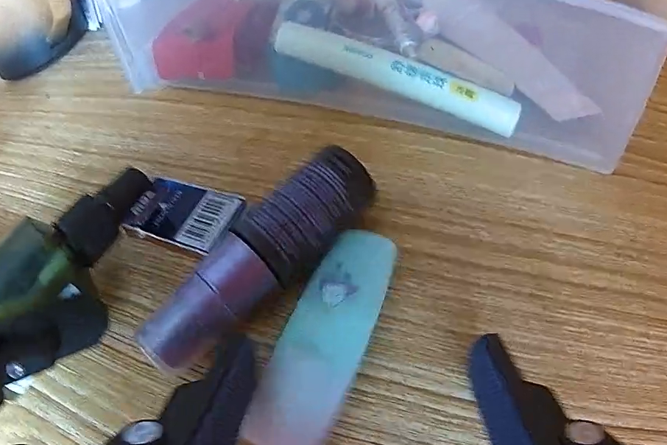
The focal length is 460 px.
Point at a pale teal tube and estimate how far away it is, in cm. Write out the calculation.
Pixel: (324, 340)
Edges: (284, 326), (362, 361)
Apparent span = √((362 - 284)² + (361 - 326)²) = 85 px
True span ≈ 2.4 cm
Distance = focal length · true span / apparent span = 460 · 2.4 / 85 = 13.0 cm
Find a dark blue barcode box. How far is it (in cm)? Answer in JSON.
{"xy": [188, 211], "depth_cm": 16.1}
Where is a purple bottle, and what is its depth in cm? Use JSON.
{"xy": [258, 258], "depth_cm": 12.6}
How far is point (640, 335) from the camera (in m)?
0.124
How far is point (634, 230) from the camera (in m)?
0.149
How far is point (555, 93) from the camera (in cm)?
14.8
